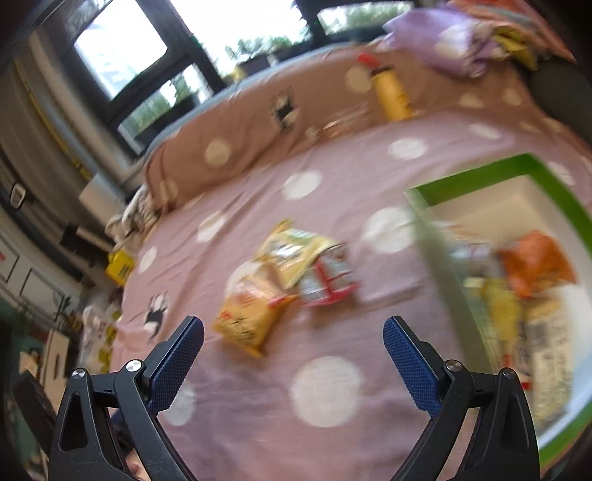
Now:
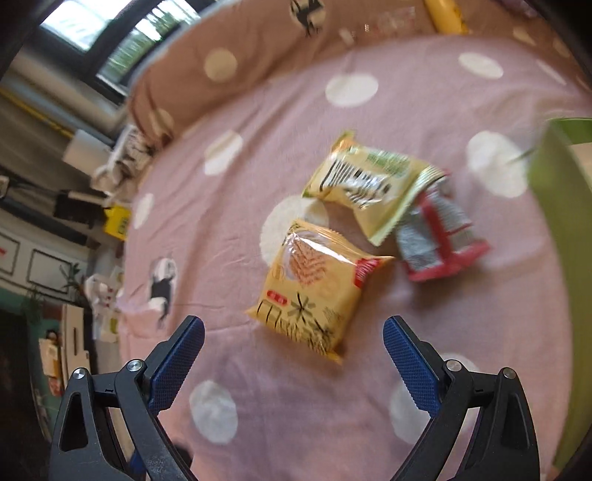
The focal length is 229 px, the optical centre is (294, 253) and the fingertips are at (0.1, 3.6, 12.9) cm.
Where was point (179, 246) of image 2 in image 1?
[173, 288]
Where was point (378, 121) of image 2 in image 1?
[310, 210]
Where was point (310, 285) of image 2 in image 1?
[245, 308]
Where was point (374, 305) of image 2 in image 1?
[286, 325]
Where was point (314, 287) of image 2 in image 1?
[247, 309]
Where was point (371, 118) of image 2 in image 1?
[306, 208]
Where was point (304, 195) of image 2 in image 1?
[255, 260]
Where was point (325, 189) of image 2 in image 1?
[264, 256]
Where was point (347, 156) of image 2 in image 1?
[278, 236]
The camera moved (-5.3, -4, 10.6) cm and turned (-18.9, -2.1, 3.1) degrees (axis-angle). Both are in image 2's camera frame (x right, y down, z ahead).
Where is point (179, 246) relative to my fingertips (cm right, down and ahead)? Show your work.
In image 1: (173, 288)
Lens distortion: too large to triangulate
Estimated depth ≈ 26.3 cm
Right of the camera ≈ -14.5 cm
Down from the camera ≈ -0.8 cm
From the fingertips = (right, down, depth) − fingertips = (-14.5, -0.8, 26.3) − (0.1, 3.6, 12.9) = (-14.6, -4.4, 13.4) cm
Between the fingers? no
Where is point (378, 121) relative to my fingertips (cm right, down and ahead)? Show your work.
In image 1: (310, 210)
Lens distortion: too large to triangulate
Estimated depth ≈ 18.9 cm
Right of the camera ≈ 8.4 cm
Down from the camera ≈ -13.1 cm
From the fingertips = (right, down, depth) − fingertips = (8.4, -13.1, 18.9) − (0.1, 3.6, 12.9) = (8.3, -16.7, 6.0) cm
Between the fingers? no
